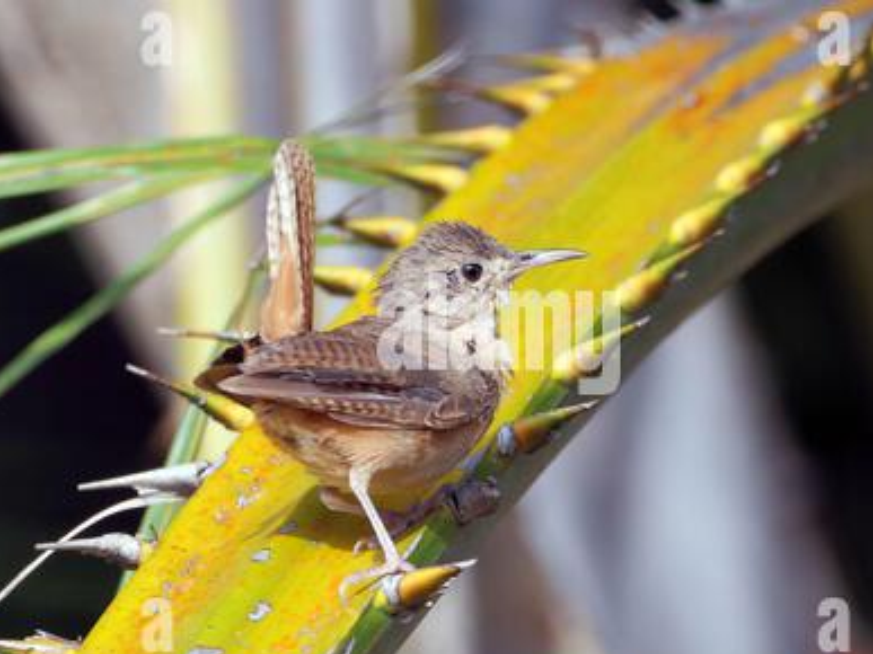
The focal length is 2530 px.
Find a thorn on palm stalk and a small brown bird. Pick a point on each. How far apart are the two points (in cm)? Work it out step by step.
Thorn on palm stalk: at (156, 481), depth ≈ 52.1 cm
Small brown bird: at (377, 361), depth ≈ 57.1 cm
Gap in the image plane ≈ 5.0 cm
Depth gap = 57.1 - 52.1 = 5.0 cm
Straight-line distance = √(gap in the image plane² + depth gap²) = √(5.0² + 5.0²) = 7.1 cm
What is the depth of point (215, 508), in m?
0.526
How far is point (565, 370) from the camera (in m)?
0.536
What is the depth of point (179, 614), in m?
0.498
